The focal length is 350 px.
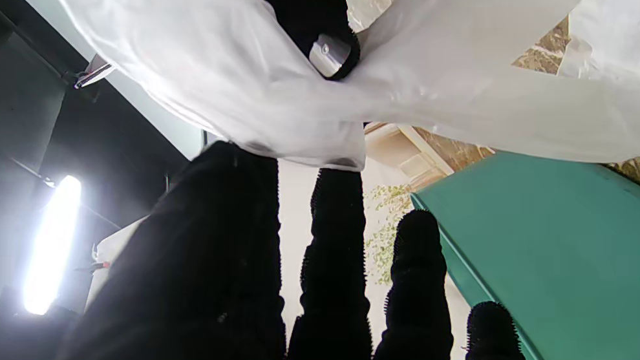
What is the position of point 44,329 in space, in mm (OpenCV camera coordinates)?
(-1859, 1006, 2251)

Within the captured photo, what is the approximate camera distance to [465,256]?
0.916ft

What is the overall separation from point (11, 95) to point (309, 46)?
3756 mm

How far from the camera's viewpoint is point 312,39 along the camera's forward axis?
0.424ft

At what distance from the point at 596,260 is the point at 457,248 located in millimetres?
90

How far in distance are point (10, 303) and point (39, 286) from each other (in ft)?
0.757

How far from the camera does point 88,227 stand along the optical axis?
2784mm

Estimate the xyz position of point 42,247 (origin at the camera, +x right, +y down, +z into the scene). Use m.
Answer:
(-1.864, 0.455, 2.277)

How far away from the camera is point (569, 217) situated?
0.274 metres

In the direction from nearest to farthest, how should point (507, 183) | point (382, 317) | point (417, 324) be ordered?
point (417, 324)
point (507, 183)
point (382, 317)

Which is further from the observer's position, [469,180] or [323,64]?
[469,180]

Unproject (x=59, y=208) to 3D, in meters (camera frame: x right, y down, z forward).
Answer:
(-1.870, 0.204, 2.457)

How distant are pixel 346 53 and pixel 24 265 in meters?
2.939

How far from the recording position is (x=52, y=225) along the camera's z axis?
7.811ft

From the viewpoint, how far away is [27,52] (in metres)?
3.141

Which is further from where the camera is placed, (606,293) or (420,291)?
(606,293)

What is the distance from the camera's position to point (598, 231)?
0.255m

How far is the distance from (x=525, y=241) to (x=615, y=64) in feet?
0.436

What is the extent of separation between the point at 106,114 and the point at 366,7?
11.213 feet

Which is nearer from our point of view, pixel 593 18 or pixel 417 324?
pixel 417 324

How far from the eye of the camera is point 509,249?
0.888 feet

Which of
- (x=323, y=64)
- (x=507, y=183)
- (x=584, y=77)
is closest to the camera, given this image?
(x=323, y=64)

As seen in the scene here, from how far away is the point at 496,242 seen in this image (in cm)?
28.0
